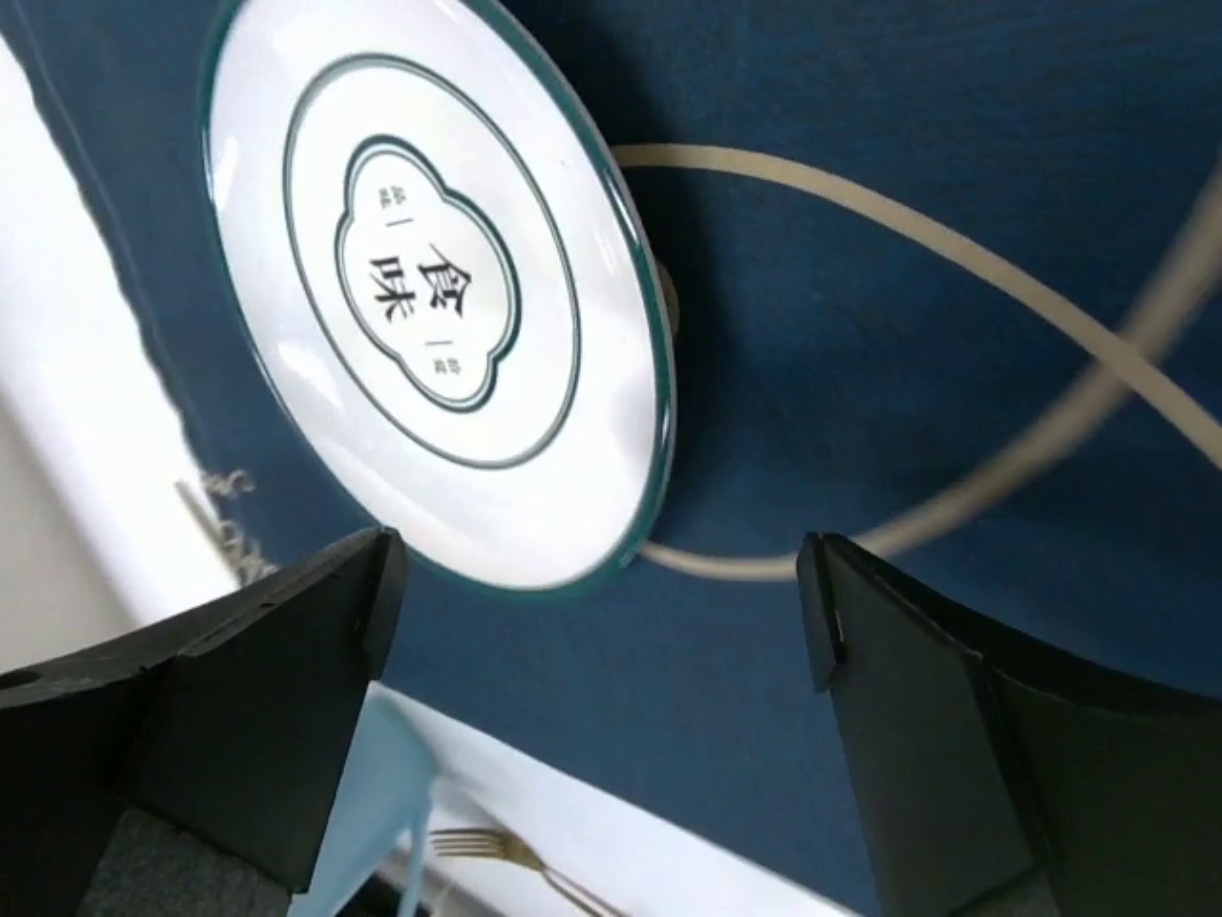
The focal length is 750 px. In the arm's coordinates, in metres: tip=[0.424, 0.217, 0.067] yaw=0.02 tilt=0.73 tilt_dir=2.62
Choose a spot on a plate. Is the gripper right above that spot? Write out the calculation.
Plate: pixel (434, 247)
Where the gripper would land: (718, 458)
Gap right in the image ≈ -0.088 m
Gap up in the image ≈ 0.038 m
Image right, in the arm's axes = (cos(yaw), sin(yaw)) = (cos(0.02), sin(0.02)) = (1.000, 0.020)
Image up, in the arm's axes = (-sin(yaw), cos(yaw)) = (-0.020, 1.000)
Move = gap right × image right + gap up × image up = -0.088 × (1.000, 0.020) + 0.038 × (-0.020, 1.000) = (-0.089, 0.036) m
Target = tip + move = (0.424, 0.217) + (-0.089, 0.036) = (0.335, 0.253) m
Distance to move = √((-0.089)² + 0.036²) = 0.096 m
Lined up (within 0.02 m)? 0.096 ≥ 0.02, so no
